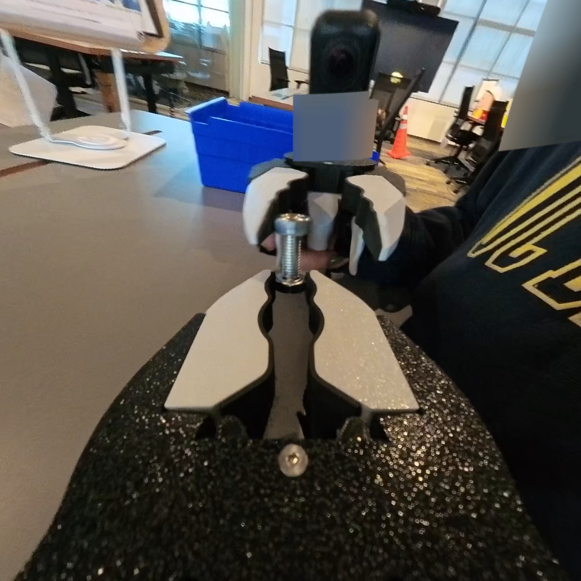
Give the depth of pixel (305, 199) relative to the camera. Answer: Seen from the camera, pixel (305, 199) lies at a depth of 16.9 cm.
Next: pixel (179, 73) or the black nut @ (288, 287), which is closer to the camera? Answer: Of pixel (179, 73) and the black nut @ (288, 287), the lower depth value goes to the black nut @ (288, 287).
Work out how far the silver bolt @ (290, 248) is from the camera's viewpoint. Answer: Seen from the camera, the silver bolt @ (290, 248) lies at a depth of 11.8 cm.
what is distance of the desk @ (110, 251) to the camera Answer: The z-distance from the camera to the desk @ (110, 251) is 25.7 cm.
Could you work out the distance between the black nut @ (288, 287) and pixel (179, 73)? Answer: Measured in 3D, the distance from the black nut @ (288, 287) to pixel (179, 73) is 589.7 cm.
Give me the direct distance from the silver bolt @ (290, 248) to the desk @ (110, 251). Answer: From the silver bolt @ (290, 248) to the desk @ (110, 251) it is 23.7 cm.
Ranking pixel (437, 66) and pixel (94, 136) by distance from the camera, which comes out farther? Answer: Of pixel (437, 66) and pixel (94, 136), the one farther from the camera is pixel (437, 66).
At what distance from the camera does pixel (13, 483) appear? Answer: Pixel (13, 483) has a depth from the camera of 12.1 cm.
